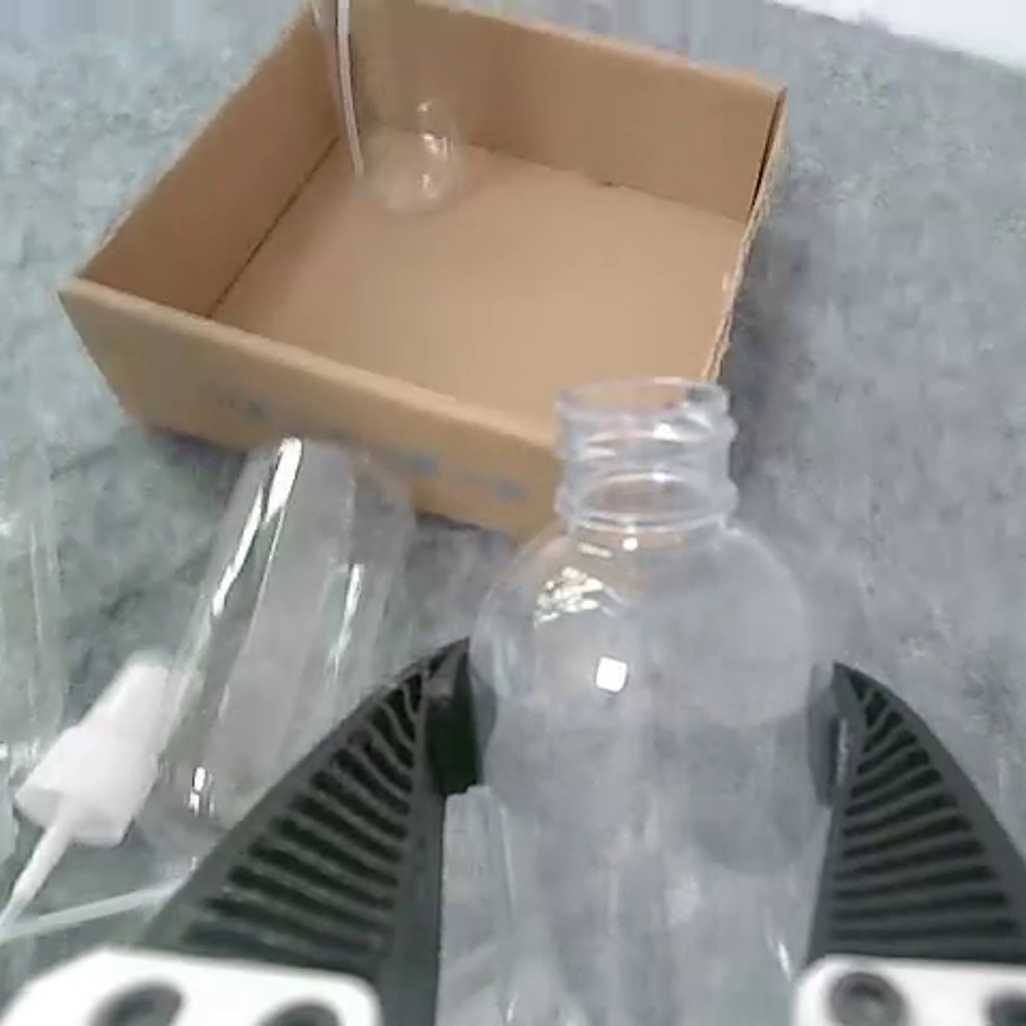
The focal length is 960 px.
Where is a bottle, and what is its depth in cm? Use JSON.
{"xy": [650, 674], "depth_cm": 11.4}
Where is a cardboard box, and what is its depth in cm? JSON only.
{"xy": [261, 304], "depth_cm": 31.5}
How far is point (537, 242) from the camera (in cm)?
33.9
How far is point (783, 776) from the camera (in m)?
0.119
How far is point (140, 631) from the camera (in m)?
0.253
